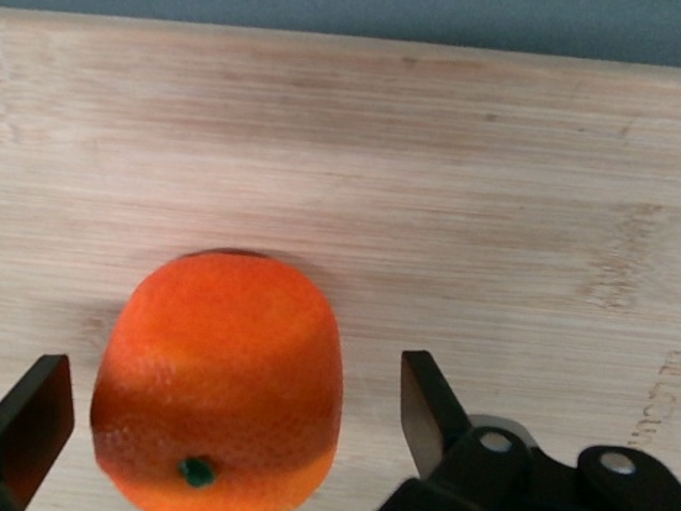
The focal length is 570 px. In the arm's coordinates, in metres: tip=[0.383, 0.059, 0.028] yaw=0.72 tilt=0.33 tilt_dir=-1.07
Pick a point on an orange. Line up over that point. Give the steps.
Orange: pixel (216, 402)
Going straight down, the gripper lands at: (238, 389)
Error right in the picture ≈ -0.001 m
Error up in the picture ≈ 0.023 m, ignoring height (the point only appears below the landing spot because of the viewpoint)
Picture right, in the arm's axes = (cos(yaw), sin(yaw)) = (cos(0.72), sin(0.72)) = (0.752, 0.659)
Picture up, in the arm's axes = (-sin(yaw), cos(yaw)) = (-0.659, 0.752)
Move = error right · picture right + error up · picture up = -0.001 · (0.752, 0.659) + 0.023 · (-0.659, 0.752) = (-0.016, 0.017) m
Target = tip + move = (0.383, 0.059) + (-0.016, 0.017) = (0.367, 0.076) m
Distance to move = √((-0.016)² + 0.017²) = 0.023 m
Lined up already (within 0.02 m)? 0.023 ≥ 0.02, so no
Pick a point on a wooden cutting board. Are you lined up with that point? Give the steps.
Wooden cutting board: pixel (521, 216)
Going straight down, the gripper lands at: (238, 389)
Error right in the picture ≈ 0.081 m
Error up in the picture ≈ 0.046 m
Picture right, in the arm's axes = (cos(yaw), sin(yaw)) = (cos(0.72), sin(0.72)) = (0.752, 0.659)
Picture up, in the arm's axes = (-sin(yaw), cos(yaw)) = (-0.659, 0.752)
Move = error right · picture right + error up · picture up = 0.081 · (0.752, 0.659) + 0.046 · (-0.659, 0.752) = (0.031, 0.088) m
Target = tip + move = (0.383, 0.059) + (0.031, 0.088) = (0.414, 0.147) m
Distance to move = √(0.031² + 0.088²) = 0.093 m
Lined up (within 0.02 m)? 0.093 ≥ 0.02, so no
